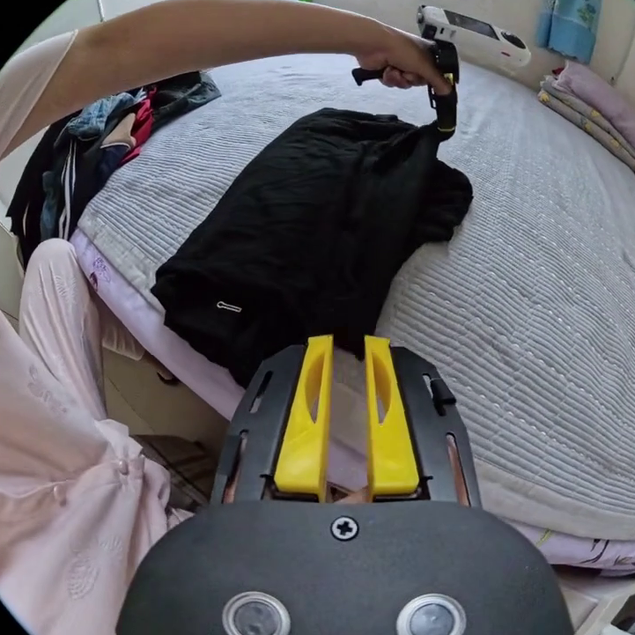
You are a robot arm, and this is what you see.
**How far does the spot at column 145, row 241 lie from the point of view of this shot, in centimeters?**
32 centimeters

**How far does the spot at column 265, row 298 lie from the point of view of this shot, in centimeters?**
24 centimeters

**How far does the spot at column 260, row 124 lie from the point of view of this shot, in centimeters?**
43 centimeters

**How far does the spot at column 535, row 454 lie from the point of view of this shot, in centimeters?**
16 centimeters

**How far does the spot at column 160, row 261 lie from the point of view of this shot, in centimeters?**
30 centimeters

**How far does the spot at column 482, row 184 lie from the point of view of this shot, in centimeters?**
32 centimeters

